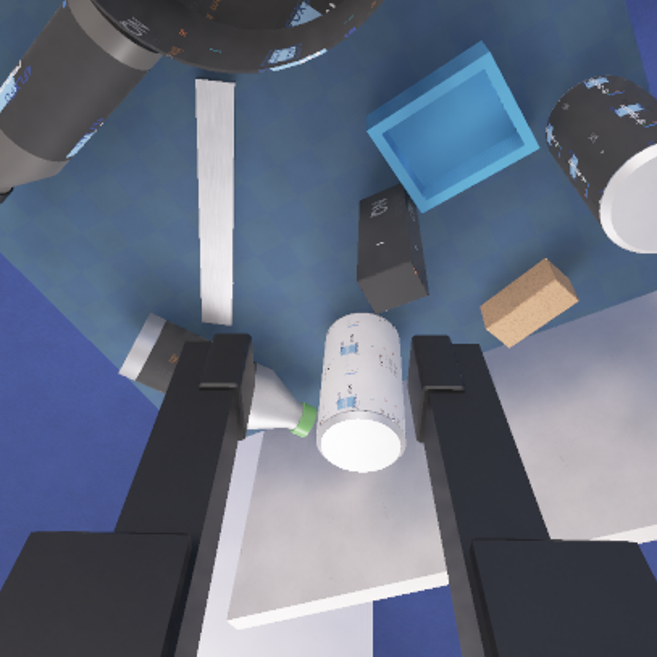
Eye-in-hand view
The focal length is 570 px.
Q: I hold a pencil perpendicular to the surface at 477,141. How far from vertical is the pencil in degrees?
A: Approximately 0°
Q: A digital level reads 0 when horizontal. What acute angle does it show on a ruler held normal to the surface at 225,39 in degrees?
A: Approximately 7°
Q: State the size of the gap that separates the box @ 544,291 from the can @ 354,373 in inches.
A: Approximately 2.9 inches
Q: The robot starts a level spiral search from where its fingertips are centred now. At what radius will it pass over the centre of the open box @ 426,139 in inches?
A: Approximately 3.1 inches
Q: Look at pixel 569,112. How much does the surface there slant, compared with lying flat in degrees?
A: Approximately 90°
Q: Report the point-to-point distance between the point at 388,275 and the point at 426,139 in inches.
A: Approximately 4.6 inches
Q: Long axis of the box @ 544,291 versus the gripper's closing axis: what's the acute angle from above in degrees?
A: Approximately 49°
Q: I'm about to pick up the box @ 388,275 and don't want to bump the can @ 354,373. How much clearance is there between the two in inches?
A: Approximately 3.2 inches
